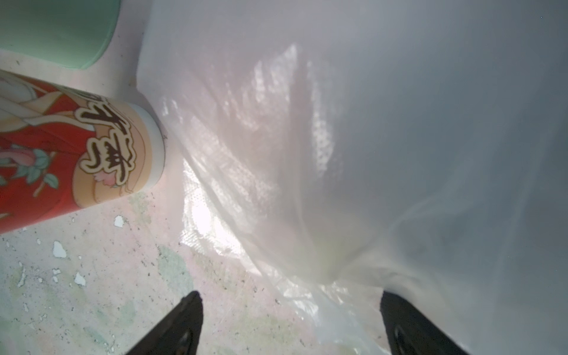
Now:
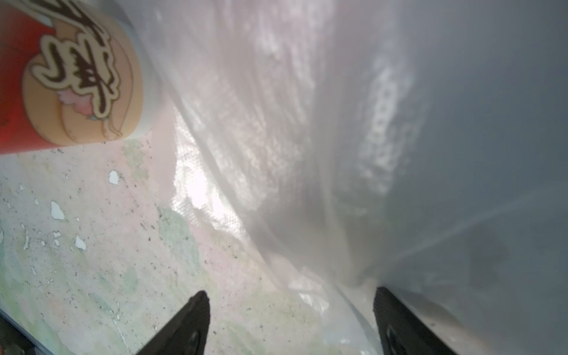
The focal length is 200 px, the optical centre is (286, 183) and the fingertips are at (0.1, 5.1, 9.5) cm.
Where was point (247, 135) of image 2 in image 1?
[241, 178]
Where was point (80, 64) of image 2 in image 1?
[110, 151]
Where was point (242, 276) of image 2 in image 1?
[231, 304]
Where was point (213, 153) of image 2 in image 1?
[215, 192]
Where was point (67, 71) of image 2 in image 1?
[101, 158]
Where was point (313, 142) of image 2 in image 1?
[287, 181]
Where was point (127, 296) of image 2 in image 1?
[124, 328]
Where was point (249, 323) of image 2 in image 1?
[237, 346]
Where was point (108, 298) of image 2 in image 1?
[104, 331]
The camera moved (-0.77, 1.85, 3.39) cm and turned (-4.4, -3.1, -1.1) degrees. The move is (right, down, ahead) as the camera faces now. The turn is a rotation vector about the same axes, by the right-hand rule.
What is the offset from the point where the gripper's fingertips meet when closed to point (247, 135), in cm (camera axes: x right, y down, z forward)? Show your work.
Same point in image 1: (241, 178)
Lens distortion: small, but non-square pixels can throw off triangulation
Depth ≈ 10.2 cm
Right of the camera = (x - centre x) × depth / focal length = (247 - 286) × 10.2 / 200 = -2.0 cm
Down from the camera = (y - centre y) × depth / focal length = (135 - 183) × 10.2 / 200 = -2.4 cm
From the fingertips = (right, down, depth) - fingertips = (-2.0, -2.4, 10.2) - (0.1, 5.1, 9.5) = (-2.1, -7.5, 0.7) cm
If I closed now, would that point be between the fingertips? no
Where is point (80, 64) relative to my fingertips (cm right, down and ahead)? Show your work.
Same point in image 1: (110, 151)
Lens distortion: small
Without the rotation = (110, 151) rotated by (4.4, 3.1, 1.1) degrees = (127, 134)
Shift in y = 134 - 64 = 70 px
Pixels from centre = 134 - 183 = -49 px
Depth = (focal length × move down - pixels from centre × move ahead) / shift = (200 × 1.85 - (-49) × 3.39) / 70 = (370 - (-166.11)) / 70 = 536.11 / 70 = 7.7 cm
Right of the camera ≈ -7.9 cm
Down from the camera ≈ -4.3 cm
From the fingertips = (right, down, depth) - fingertips = (-7.9, -4.3, 7.7) - (0.1, 5.1, 9.5) = (-8.0, -9.4, -1.8) cm
If I closed now, would that point be between the fingertips? no
